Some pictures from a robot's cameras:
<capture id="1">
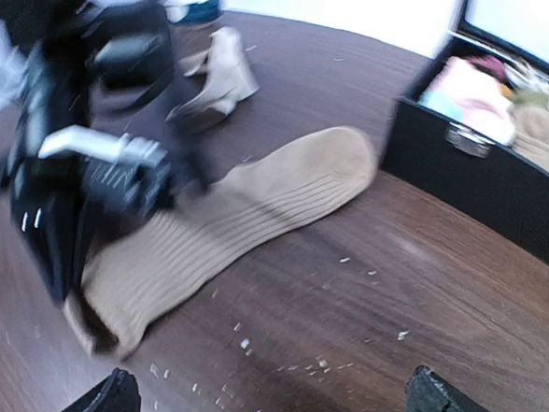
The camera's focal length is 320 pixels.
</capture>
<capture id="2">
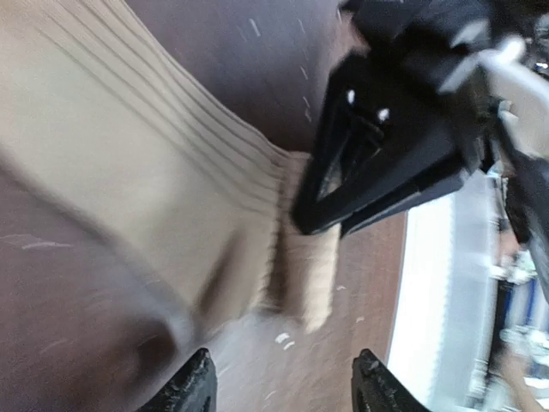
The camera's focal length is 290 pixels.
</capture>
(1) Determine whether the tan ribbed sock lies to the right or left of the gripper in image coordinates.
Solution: left
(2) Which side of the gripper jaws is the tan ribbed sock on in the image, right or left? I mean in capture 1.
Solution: left
